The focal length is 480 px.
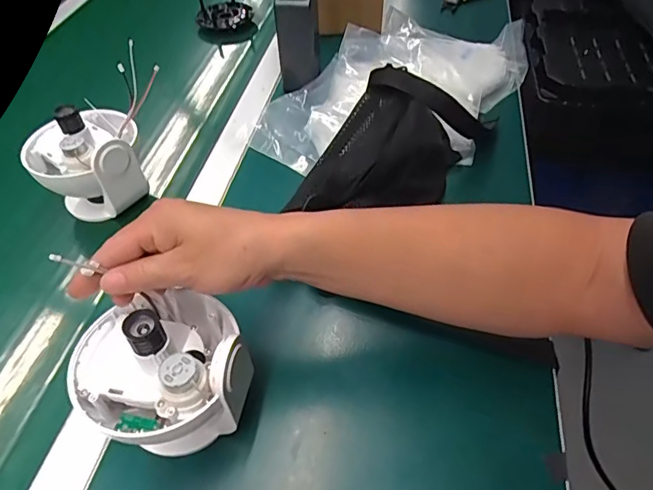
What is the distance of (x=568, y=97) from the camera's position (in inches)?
28.32

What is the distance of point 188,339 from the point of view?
35.7 cm

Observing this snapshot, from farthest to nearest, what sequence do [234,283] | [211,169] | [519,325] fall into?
1. [211,169]
2. [519,325]
3. [234,283]

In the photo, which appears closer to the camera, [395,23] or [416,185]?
[416,185]

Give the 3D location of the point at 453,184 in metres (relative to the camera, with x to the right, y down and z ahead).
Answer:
(0.149, -0.071, 0.566)

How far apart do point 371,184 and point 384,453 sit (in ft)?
0.832

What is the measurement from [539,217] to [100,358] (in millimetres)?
326

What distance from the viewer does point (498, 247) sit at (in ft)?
1.078

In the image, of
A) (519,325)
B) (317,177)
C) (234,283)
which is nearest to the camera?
(234,283)

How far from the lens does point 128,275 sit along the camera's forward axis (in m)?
0.325

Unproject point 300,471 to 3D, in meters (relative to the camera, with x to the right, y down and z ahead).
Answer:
(-0.019, 0.168, 0.359)

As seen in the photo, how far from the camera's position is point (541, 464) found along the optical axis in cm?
36.5

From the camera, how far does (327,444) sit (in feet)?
1.226

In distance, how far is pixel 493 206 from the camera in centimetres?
34.8

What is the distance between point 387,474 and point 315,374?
0.103 metres

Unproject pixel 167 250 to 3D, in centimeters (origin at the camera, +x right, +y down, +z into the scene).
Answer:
(-10.6, 0.4, 32.1)

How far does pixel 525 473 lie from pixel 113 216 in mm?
463

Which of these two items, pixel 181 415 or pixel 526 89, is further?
pixel 526 89

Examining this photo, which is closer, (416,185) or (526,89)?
(416,185)

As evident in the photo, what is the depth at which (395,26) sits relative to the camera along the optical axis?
72.7 cm

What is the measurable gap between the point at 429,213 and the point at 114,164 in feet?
1.056

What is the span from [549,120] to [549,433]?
0.525m

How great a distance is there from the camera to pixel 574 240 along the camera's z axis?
0.327m
